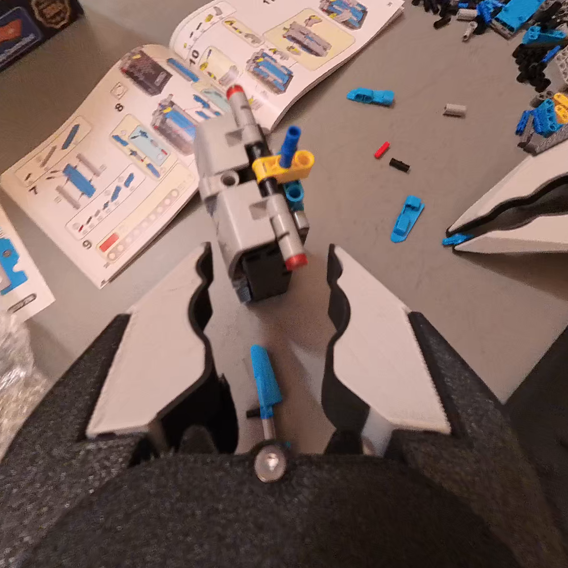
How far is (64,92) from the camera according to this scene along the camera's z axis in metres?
0.241

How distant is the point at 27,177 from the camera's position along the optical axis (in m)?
0.221

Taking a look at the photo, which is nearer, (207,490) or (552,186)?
(207,490)

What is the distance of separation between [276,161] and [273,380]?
0.138 m

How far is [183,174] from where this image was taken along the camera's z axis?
216 millimetres

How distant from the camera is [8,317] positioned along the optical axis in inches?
7.14

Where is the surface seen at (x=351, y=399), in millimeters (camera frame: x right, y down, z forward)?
(15, 27, 70)

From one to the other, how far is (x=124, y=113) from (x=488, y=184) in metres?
0.296

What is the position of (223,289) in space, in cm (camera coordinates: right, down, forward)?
(-4.5, 0.4, 21.2)

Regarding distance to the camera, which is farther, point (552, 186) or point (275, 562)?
point (552, 186)

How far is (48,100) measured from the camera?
0.785ft

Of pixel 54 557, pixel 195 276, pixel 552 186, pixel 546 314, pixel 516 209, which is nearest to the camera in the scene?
pixel 54 557

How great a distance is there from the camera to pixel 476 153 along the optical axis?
0.801 feet

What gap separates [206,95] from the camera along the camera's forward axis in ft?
0.739

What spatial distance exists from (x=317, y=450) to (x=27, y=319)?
8.61 inches

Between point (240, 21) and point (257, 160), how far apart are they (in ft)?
0.776

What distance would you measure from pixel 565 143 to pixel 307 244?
0.541 feet

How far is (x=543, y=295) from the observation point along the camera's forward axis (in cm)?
21.9

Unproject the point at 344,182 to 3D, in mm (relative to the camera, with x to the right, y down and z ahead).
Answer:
(47, -82, 234)

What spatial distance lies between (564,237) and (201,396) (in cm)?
21.8

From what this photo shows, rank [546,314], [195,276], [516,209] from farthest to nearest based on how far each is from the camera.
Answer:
[516,209], [546,314], [195,276]

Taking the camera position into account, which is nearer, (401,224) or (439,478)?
(439,478)

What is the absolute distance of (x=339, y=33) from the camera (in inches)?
10.28
